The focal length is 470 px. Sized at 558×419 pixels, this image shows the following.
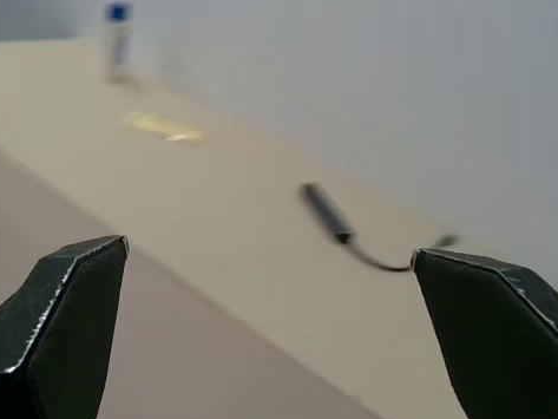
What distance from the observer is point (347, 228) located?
588 millimetres

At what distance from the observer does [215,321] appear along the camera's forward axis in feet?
1.276

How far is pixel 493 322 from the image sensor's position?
7.7 cm

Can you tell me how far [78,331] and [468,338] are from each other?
0.066 m

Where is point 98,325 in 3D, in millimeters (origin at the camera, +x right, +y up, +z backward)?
(-32, -20, -79)

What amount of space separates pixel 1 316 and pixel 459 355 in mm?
77

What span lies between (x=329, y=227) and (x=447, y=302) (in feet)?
1.613

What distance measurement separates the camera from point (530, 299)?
0.072 meters

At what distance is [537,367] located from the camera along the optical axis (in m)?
0.068

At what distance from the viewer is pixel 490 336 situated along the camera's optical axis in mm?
78

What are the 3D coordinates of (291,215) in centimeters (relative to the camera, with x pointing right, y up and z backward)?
(1.6, -0.8, -59.5)

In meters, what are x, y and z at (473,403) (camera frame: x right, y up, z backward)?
(0.034, -0.034, -0.082)

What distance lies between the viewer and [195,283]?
0.422 meters

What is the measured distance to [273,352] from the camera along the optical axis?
1.246ft

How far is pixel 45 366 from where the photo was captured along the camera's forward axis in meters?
0.058

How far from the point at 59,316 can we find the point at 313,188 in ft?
1.931
